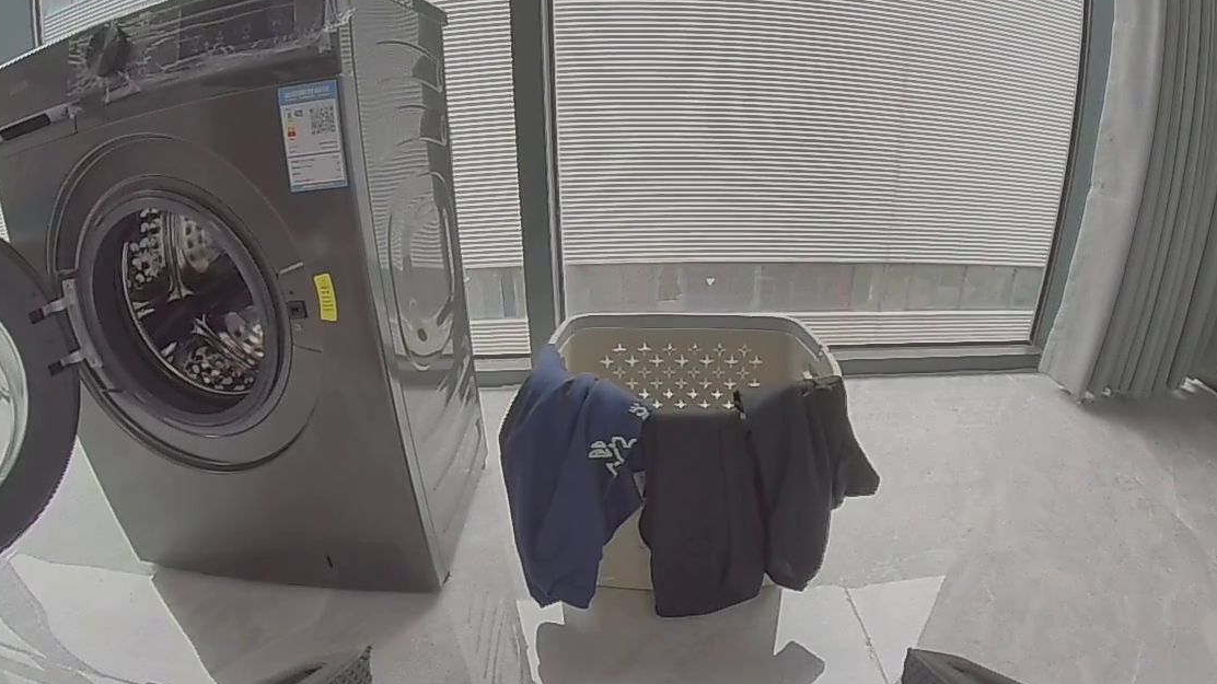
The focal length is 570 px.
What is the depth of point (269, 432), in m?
0.68
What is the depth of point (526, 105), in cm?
109.2
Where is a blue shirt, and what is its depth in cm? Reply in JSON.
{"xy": [567, 472], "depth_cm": 66.2}
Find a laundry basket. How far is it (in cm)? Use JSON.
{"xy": [700, 360], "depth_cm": 91.1}
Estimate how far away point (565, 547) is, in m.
0.68
